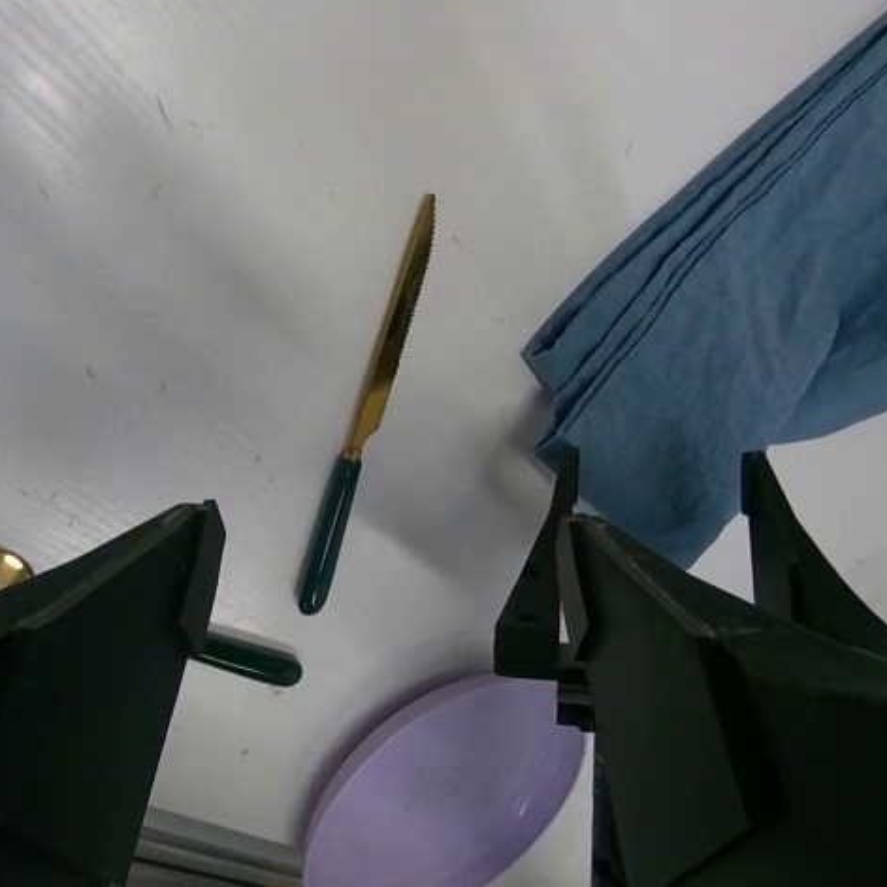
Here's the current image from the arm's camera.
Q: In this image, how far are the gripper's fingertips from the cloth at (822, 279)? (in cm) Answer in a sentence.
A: The cloth is 36.1 centimetres away.
